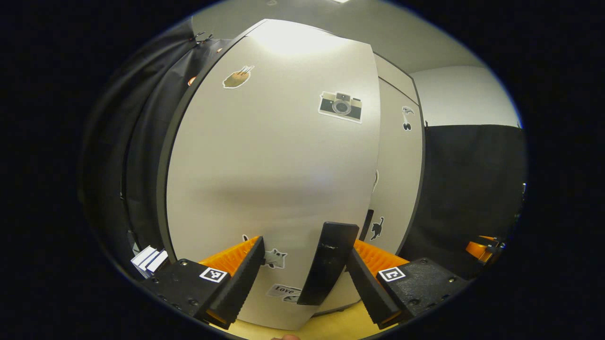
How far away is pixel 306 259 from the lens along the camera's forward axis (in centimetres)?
13.3

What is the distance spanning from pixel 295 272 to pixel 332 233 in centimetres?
7.5

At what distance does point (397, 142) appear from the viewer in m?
0.266

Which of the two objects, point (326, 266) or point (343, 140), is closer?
point (326, 266)

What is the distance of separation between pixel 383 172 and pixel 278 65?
261mm

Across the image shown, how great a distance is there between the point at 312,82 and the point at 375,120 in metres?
0.088

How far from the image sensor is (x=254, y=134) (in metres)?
0.132

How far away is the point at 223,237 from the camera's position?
0.405 ft

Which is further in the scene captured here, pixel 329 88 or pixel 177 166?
pixel 329 88

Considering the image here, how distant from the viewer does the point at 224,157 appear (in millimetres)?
127

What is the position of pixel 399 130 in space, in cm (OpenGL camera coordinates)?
(21.3, 10.6, -27.0)

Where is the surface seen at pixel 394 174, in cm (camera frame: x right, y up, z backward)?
(18.6, -0.3, -26.1)

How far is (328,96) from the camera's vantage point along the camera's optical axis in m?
0.144

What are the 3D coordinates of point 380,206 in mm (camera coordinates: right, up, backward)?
(148, -73, -250)

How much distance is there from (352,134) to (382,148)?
0.490ft

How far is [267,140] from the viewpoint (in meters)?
0.134

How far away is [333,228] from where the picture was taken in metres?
0.115

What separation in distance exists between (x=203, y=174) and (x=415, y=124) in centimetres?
44.5

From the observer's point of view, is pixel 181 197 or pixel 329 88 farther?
pixel 329 88

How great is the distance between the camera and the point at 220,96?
12.8 cm

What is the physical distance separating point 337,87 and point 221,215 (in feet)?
0.657
